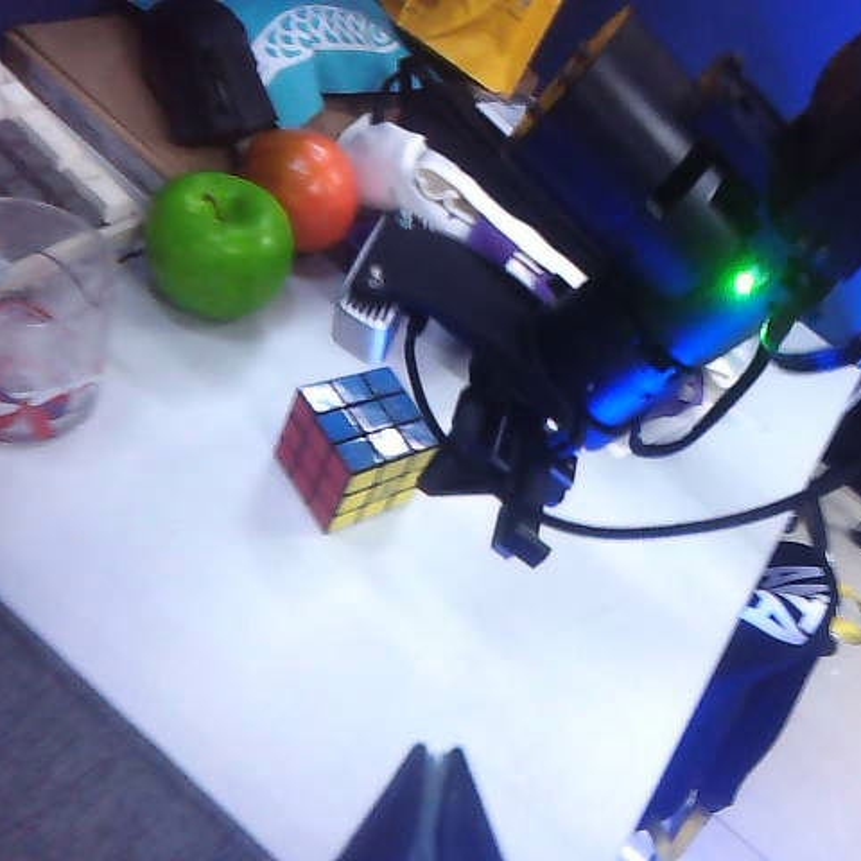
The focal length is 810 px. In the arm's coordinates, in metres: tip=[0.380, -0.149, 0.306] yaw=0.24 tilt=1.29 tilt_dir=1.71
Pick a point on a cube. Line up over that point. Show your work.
Cube: at (357, 449)
Spot straight below the gripper: below the picture
Error right in the picture ≈ 0.002 m
Error up in the picture ≈ 0.231 m
Picture right, in the arm's axes = (cos(yaw), sin(yaw)) = (cos(0.24), sin(0.24)) = (0.971, 0.238)
Picture up, in the arm's axes = (-sin(yaw), cos(yaw)) = (-0.238, 0.971)
Move = error right × picture right + error up × picture up = 0.002 × (0.971, 0.238) + 0.231 × (-0.238, 0.971) = (-0.053, 0.225) m
New position = tip + move = (0.380, -0.149) + (-0.053, 0.225) = (0.327, 0.076) m
Distance to move = √((-0.053)² + 0.225²) = 0.231 m
Lined up before the move (within 0.02 m)? 0.231 ≥ 0.02, so no
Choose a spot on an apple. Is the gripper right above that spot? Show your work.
Apple: at (217, 246)
Spot straight below the gripper: below the picture
Error right in the picture ≈ -0.092 m
Error up in the picture ≈ 0.334 m
Picture right, in the arm's axes = (cos(yaw), sin(yaw)) = (cos(0.24), sin(0.24)) = (0.971, 0.238)
Picture up, in the arm's axes = (-sin(yaw), cos(yaw)) = (-0.238, 0.971)
Move = error right × picture right + error up × picture up = -0.092 × (0.971, 0.238) + 0.334 × (-0.238, 0.971) = (-0.169, 0.302) m
New position = tip + move = (0.380, -0.149) + (-0.169, 0.302) = (0.211, 0.153) m
Distance to move = √((-0.169)² + 0.302²) = 0.346 m
Lined up (within 0.02 m)? 0.346 ≥ 0.02, so no
